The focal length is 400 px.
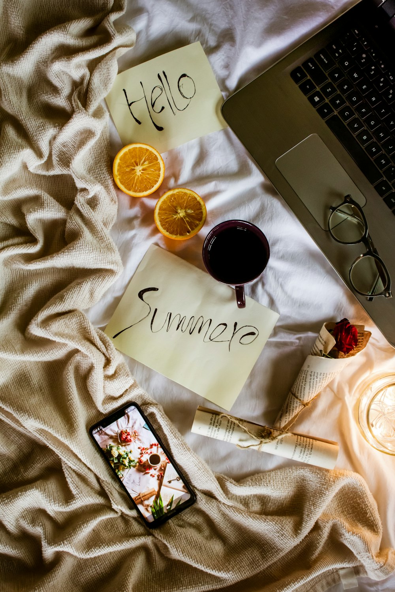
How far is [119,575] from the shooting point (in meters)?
0.73

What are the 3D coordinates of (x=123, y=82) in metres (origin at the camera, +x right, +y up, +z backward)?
(-0.14, 0.41, -0.77)

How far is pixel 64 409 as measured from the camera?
74cm

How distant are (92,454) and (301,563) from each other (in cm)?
45

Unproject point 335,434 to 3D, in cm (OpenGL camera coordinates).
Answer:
(27, -27, -79)

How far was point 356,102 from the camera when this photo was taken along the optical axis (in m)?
0.70

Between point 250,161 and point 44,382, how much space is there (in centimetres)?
58

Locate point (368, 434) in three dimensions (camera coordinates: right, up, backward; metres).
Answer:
(0.33, -0.27, -0.77)

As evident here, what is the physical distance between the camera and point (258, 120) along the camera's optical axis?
737mm

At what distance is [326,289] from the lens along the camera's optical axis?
783mm

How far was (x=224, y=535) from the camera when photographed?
765 mm

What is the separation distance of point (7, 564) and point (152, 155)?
81 cm

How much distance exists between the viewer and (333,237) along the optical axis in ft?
2.36

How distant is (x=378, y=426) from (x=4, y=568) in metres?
0.75

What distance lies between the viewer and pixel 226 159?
78 centimetres

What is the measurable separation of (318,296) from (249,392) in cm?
23

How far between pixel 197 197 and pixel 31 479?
2.02 feet

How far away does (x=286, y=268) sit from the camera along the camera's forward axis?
78 centimetres
